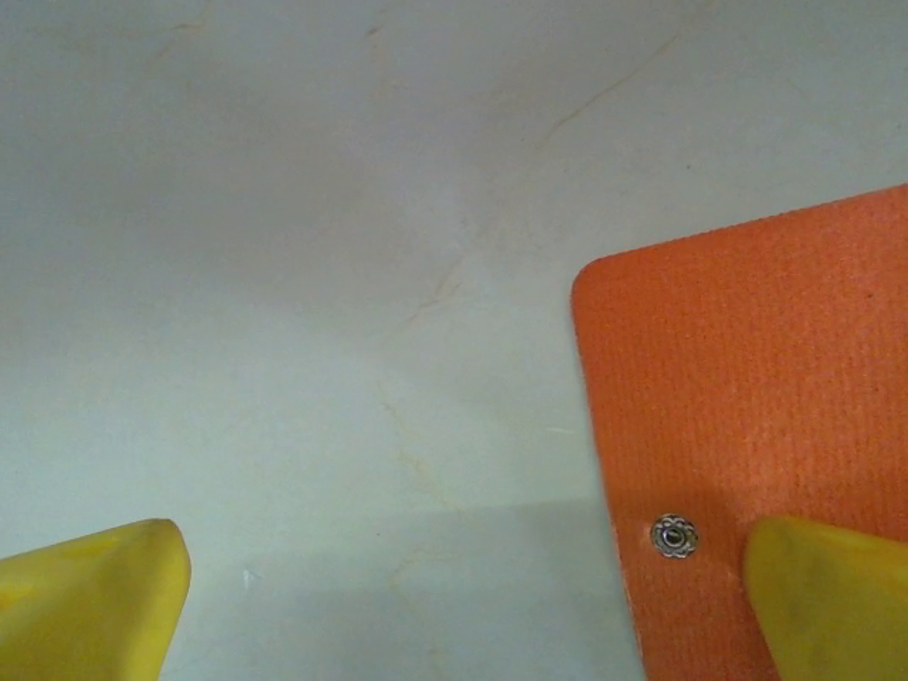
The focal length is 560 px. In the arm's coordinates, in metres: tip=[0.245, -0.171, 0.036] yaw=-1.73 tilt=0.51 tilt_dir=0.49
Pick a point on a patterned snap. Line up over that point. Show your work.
Patterned snap: pixel (674, 536)
Going straight down, the gripper lands at: (498, 504)
Gap right in the picture ≈ 0.034 m
Gap up in the picture ≈ -0.003 m
Picture right, in the arm's axes = (cos(yaw), sin(yaw)) = (cos(-1.73), sin(-1.73)) = (-0.159, -0.987)
Picture up, in the arm's axes = (-sin(yaw), cos(yaw)) = (0.987, -0.159)
Move = gap right × picture right + gap up × picture up = 0.034 × (-0.159, -0.987) + (-0.003) × (0.987, -0.159) = (-0.008, -0.033) m
Goal = tip + move = (0.245, -0.171) + (-0.008, -0.033) = (0.237, -0.204) m
Distance to move = √((-0.008)² + (-0.033)²) = 0.034 m
Lined up to begin with (within 0.02 m)? 0.034 ≥ 0.02, so no
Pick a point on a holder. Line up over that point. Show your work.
Holder: pixel (766, 396)
Going straight down, the gripper lands at: (498, 504)
Gap right in the picture ≈ 0.049 m
Gap up in the picture ≈ 0.024 m
Picture right, in the arm's axes = (cos(yaw), sin(yaw)) = (cos(-1.73), sin(-1.73)) = (-0.159, -0.987)
Picture up, in the arm's axes = (-sin(yaw), cos(yaw)) = (0.987, -0.159)
Move = gap right × picture right + gap up × picture up = 0.049 × (-0.159, -0.987) + 0.024 × (0.987, -0.159) = (0.016, -0.052) m
Goal = tip + move = (0.245, -0.171) + (0.016, -0.052) = (0.261, -0.223) m
Distance to move = √(0.016² + (-0.052)²) = 0.054 m
Lined up to begin with (within 0.02 m)? 0.054 ≥ 0.02, so no
